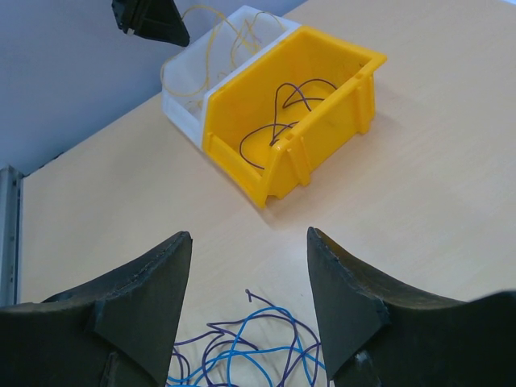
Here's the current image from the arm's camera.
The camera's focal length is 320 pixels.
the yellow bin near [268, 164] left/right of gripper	Right
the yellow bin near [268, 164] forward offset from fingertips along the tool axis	122 millimetres
